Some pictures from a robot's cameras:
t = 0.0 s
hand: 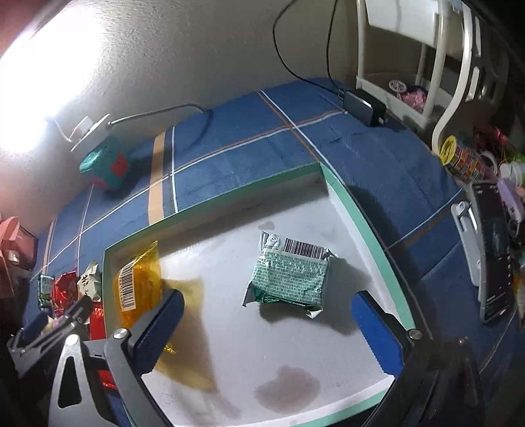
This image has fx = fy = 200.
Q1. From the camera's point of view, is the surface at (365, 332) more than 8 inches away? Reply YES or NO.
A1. NO.

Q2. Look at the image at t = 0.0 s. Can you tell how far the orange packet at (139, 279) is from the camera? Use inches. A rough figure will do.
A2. 6

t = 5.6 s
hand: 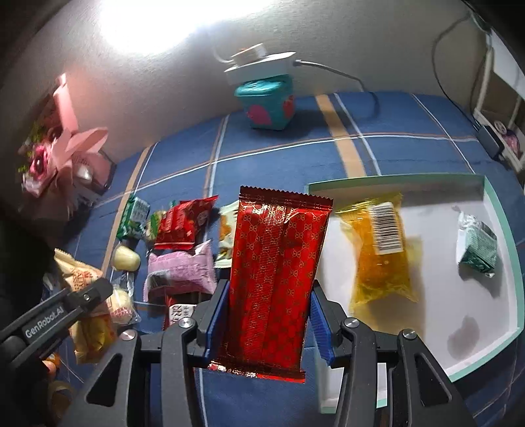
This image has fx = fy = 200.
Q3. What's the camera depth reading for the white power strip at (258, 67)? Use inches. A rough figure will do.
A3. 9

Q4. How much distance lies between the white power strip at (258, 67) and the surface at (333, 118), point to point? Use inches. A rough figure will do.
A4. 6

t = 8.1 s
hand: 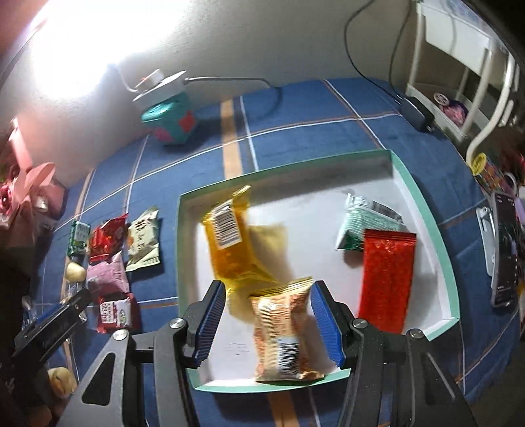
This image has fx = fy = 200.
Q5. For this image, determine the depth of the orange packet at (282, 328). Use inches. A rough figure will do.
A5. 6

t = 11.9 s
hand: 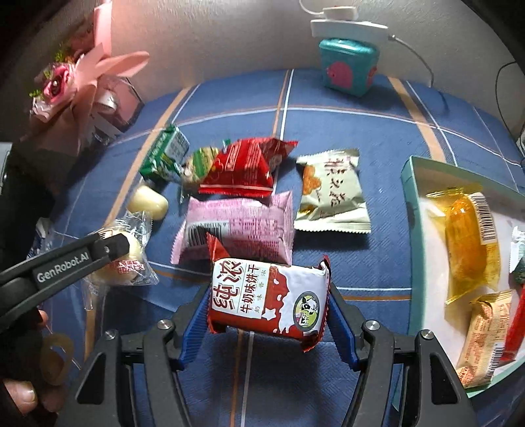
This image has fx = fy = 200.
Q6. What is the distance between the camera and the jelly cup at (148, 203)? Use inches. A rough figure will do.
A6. 8

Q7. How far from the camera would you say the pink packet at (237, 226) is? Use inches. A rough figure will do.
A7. 6

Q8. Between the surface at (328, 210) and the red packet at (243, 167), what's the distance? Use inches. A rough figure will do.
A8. 3

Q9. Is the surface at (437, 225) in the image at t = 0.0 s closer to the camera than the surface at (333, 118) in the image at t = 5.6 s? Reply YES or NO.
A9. YES.

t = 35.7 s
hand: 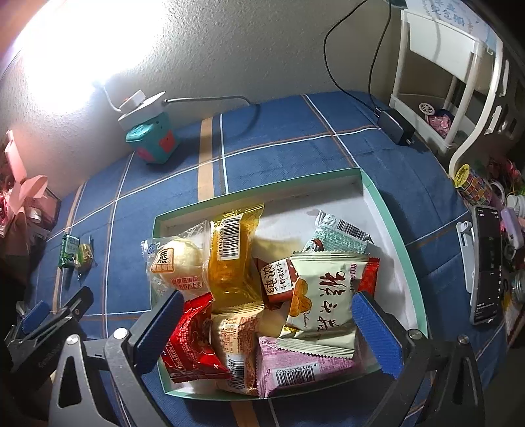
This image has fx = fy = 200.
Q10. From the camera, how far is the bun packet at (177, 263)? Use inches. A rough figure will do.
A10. 7

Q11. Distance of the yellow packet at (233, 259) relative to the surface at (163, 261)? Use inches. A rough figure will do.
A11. 3

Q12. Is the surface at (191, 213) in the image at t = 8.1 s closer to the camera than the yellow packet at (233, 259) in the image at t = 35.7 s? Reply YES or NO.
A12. NO.

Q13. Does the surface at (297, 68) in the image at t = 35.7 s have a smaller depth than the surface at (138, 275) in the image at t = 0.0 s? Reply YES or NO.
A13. NO.

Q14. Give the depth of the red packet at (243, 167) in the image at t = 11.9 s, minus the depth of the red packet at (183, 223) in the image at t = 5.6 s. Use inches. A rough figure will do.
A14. -2

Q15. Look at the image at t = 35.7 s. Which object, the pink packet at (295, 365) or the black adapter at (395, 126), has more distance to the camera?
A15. black adapter

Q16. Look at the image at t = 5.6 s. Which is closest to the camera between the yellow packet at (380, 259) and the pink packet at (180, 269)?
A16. yellow packet

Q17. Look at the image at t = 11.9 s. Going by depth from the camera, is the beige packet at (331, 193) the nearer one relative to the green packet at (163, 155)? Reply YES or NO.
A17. YES.

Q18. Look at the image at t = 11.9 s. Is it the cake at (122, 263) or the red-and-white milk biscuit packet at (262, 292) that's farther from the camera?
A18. cake

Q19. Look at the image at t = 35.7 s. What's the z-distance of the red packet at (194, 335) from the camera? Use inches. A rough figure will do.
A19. 6

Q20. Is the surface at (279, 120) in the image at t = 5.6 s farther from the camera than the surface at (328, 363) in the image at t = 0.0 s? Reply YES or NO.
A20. YES.

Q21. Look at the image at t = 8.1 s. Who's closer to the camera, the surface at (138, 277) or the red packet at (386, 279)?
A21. red packet at (386, 279)

